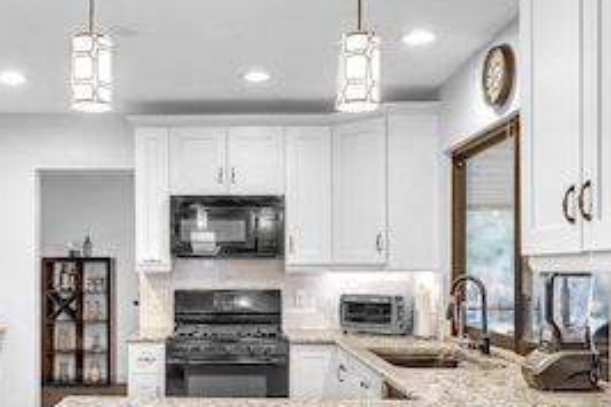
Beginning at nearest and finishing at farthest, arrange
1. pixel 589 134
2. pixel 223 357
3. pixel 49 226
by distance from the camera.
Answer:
pixel 589 134 < pixel 223 357 < pixel 49 226

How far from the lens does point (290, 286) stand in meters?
5.16

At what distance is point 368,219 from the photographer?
15.8ft

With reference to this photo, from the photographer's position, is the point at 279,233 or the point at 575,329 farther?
the point at 279,233

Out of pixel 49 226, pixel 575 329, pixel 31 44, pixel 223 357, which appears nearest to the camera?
pixel 575 329

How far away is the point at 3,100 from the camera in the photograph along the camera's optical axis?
4.72 m

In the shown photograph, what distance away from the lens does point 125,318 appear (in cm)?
811

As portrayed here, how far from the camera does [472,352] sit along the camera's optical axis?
3.77m

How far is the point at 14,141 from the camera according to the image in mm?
5189

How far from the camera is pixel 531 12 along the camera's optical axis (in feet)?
7.26

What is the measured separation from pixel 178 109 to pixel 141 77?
0.83 meters

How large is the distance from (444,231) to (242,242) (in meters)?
1.25

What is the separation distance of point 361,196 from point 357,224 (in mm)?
178

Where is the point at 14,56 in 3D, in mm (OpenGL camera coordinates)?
(-1510, 758, -3771)

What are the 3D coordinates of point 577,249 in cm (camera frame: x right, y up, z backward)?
(65, -12, -191)

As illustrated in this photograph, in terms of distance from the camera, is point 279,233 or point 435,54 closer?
point 435,54

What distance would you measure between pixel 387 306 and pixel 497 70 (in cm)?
172

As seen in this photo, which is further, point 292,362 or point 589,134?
point 292,362

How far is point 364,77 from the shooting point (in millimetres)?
1830

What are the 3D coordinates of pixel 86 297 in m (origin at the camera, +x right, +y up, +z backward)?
(-2.45, -1.05, -7.98)

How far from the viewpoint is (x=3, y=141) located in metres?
5.18

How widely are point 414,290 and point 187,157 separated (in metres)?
1.74

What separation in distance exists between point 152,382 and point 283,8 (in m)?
2.49
